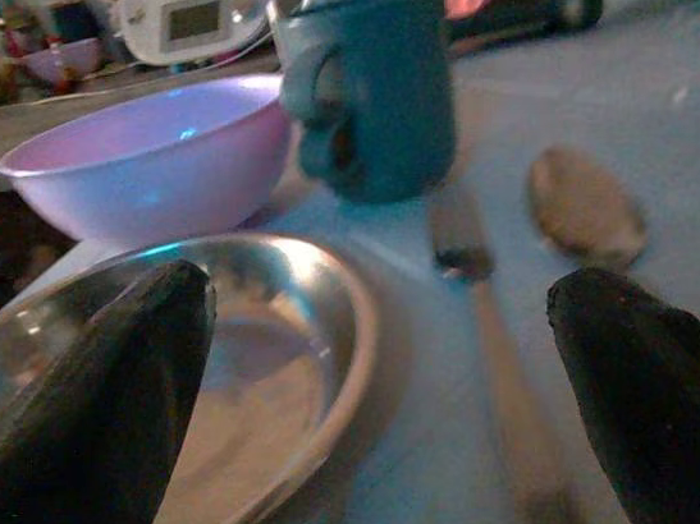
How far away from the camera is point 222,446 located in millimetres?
144

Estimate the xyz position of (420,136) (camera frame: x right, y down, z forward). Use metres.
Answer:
(0.031, -0.056, 0.229)

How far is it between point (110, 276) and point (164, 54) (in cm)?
70.3

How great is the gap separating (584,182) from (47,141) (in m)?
0.266

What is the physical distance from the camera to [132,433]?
0.066 m

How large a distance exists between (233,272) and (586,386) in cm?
13.5

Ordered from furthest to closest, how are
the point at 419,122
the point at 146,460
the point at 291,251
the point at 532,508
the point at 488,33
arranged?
the point at 488,33
the point at 419,122
the point at 291,251
the point at 532,508
the point at 146,460

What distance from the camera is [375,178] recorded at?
0.232 metres

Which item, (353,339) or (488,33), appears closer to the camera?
(353,339)

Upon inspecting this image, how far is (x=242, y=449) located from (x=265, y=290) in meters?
0.061

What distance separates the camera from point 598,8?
0.473m

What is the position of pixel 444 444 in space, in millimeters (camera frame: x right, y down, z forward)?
(24, 47, 132)

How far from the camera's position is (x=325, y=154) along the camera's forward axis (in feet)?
0.701

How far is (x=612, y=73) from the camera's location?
0.365 meters

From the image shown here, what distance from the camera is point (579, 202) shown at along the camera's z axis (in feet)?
0.614

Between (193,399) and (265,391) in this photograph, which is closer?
(193,399)

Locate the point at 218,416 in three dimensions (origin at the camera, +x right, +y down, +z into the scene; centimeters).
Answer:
(-3.9, 4.6, 15.4)

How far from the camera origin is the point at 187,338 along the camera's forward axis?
3.30 inches

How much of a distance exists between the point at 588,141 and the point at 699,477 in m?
0.245

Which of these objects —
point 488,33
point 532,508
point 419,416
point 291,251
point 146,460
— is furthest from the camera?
point 488,33

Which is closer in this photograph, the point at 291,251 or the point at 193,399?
the point at 193,399

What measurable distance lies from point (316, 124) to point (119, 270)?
3.75 inches

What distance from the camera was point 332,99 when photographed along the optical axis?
8.16 inches
